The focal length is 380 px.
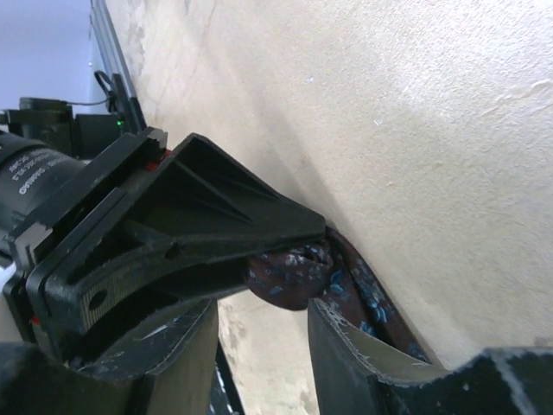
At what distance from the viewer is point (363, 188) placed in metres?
0.177

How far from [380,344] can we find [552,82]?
91 millimetres

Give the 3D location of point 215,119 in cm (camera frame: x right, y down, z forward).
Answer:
(-5.0, -7.1, 30.3)

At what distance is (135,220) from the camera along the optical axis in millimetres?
149

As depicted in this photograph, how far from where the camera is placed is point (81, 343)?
5.63 inches

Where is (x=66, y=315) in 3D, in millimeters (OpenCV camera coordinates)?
(-68, 35, 119)

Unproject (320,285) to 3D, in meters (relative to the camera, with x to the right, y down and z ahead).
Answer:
(0.021, 0.038, 0.181)

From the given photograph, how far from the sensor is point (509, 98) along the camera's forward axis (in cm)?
12.1

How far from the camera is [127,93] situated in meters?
0.529

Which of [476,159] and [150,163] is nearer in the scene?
[476,159]

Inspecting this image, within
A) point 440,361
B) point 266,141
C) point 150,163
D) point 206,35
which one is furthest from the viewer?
point 206,35

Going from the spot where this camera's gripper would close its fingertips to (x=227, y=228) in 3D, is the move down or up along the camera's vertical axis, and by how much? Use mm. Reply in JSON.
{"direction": "up", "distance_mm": 28}

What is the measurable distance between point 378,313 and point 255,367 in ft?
0.510

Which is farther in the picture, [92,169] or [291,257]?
[291,257]

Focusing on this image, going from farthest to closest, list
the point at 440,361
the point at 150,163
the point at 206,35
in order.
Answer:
the point at 206,35
the point at 150,163
the point at 440,361

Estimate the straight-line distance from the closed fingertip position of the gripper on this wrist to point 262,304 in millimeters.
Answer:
128

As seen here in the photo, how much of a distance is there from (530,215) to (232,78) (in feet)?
0.696

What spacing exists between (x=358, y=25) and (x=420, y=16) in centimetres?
3.2

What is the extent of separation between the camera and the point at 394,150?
16.0 cm

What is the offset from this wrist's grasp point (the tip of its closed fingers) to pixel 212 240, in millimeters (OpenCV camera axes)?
(-21, -24, 14)

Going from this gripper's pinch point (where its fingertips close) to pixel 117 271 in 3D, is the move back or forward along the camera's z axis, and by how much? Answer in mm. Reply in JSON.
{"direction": "back", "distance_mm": 18}

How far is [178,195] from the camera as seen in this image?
172 mm

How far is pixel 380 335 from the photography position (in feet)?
0.555

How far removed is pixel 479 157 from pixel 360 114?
5.9 centimetres

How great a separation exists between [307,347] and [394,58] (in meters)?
0.167

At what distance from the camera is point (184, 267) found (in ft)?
0.551
